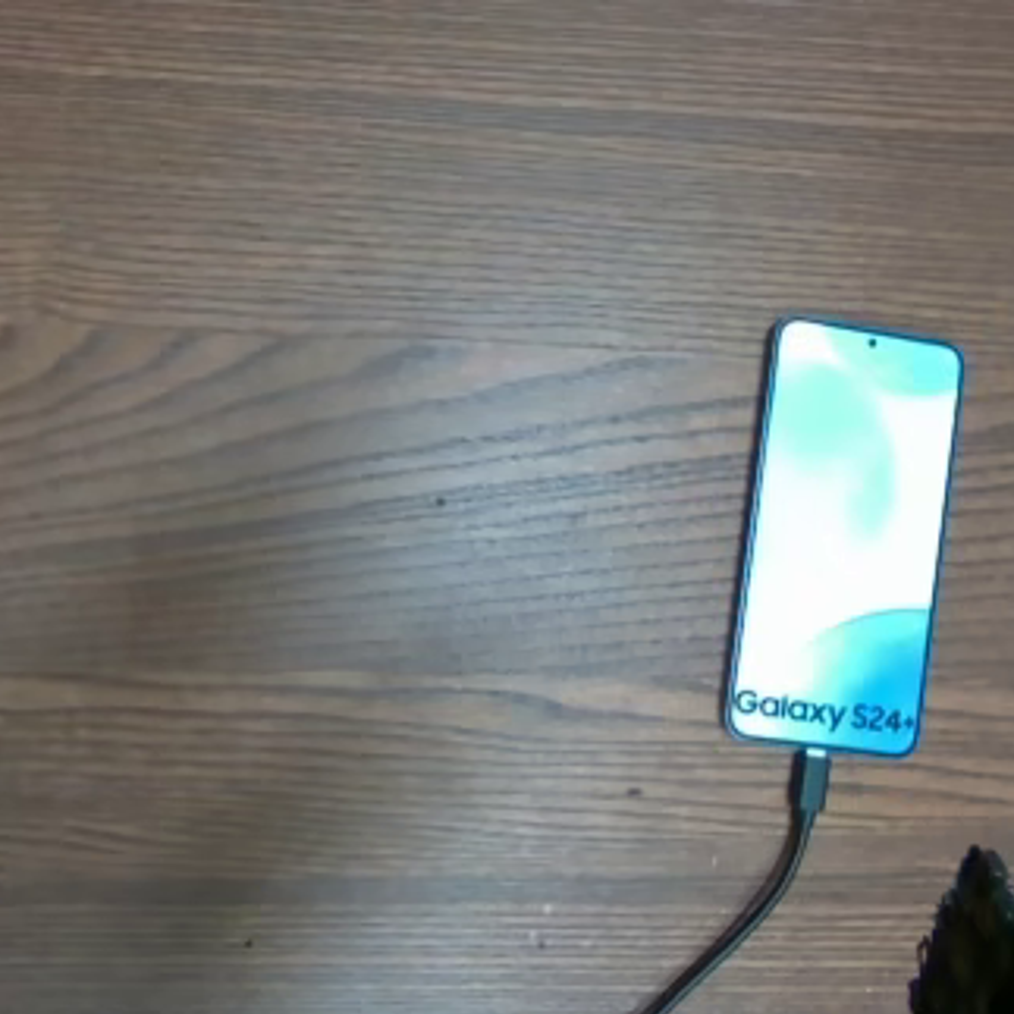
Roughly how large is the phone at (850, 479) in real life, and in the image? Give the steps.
True span ≈ 15.8 cm
Edges: (819, 748), (868, 330)
Apparent span = √((868 − 819)² + (748 − 330)²) = 421 px
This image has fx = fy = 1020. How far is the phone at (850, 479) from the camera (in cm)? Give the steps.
Distance = focal length × true span / apparent span = 1020 × 15.8 / 421 = 38.3 cm
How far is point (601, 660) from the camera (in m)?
0.379
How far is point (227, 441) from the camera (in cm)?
36.6
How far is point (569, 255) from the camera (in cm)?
38.1
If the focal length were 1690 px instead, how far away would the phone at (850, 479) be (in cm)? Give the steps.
Distance = focal length × true span / apparent span = 1690 × 15.8 / 421 = 63.4 cm
